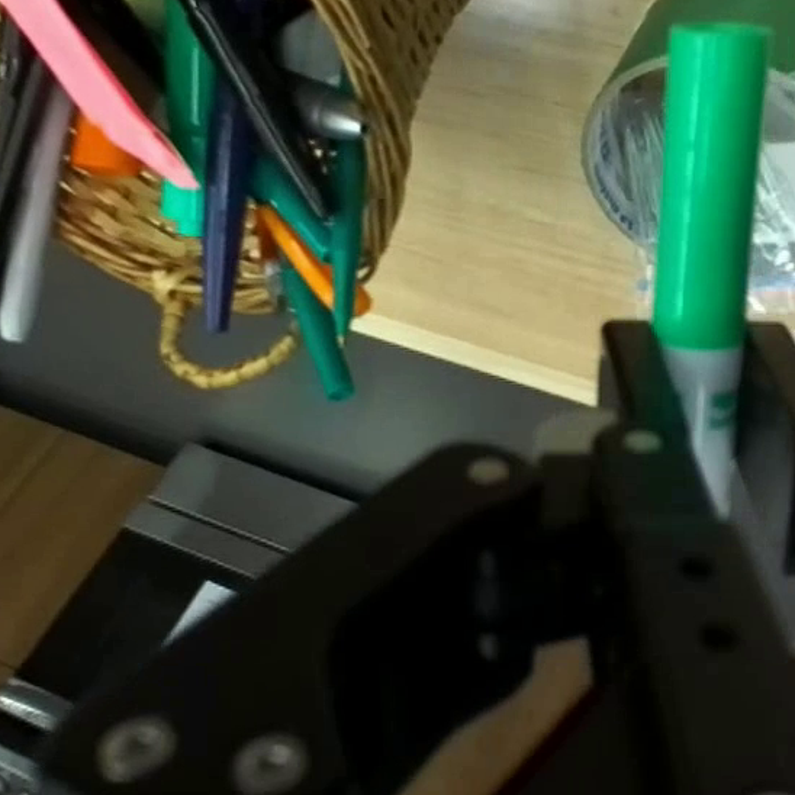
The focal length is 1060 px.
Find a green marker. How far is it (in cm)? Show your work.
Position in the image: (718, 52)
Edge pixels: (655, 263), (748, 271)
Size in the image = sqrt((748 - 655)^2 + (271 - 263)^2) = 93 px
Real size: about 1.3 cm
Distance from the camera = focal length * real size / size in the image = 1060 * 1.3 / 93 = 14.8 cm
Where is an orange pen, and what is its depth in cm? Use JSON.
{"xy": [273, 227], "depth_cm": 28.6}
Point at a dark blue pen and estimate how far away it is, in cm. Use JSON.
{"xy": [222, 260], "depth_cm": 27.3}
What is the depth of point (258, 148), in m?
0.27
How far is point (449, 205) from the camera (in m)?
0.43
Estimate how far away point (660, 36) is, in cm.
30.3
